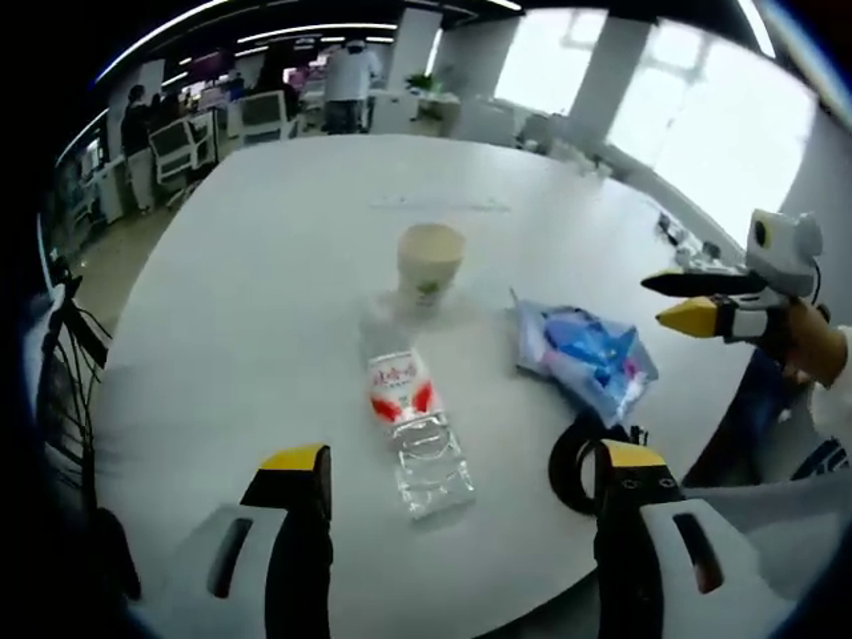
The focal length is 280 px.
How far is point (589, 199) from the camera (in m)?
0.797
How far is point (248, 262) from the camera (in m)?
0.307
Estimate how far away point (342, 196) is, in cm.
45.8
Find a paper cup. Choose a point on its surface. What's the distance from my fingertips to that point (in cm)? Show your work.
Where the fingertips would meet: pixel (447, 435), depth ~ 12.4 cm
Paper cup: pixel (427, 282), depth ~ 27.2 cm
Forward = object depth - fingertip depth = 27.2 - 12.4 = 14.8 cm
Right of the fingertips ~ -2.2 cm
Down from the fingertips ~ -9.3 cm
Distance = sqrt(forward**2 + right**2 + down**2) = sqrt(14.8**2 + (-2.2)**2 + (-9.3)**2) = 17.6 cm
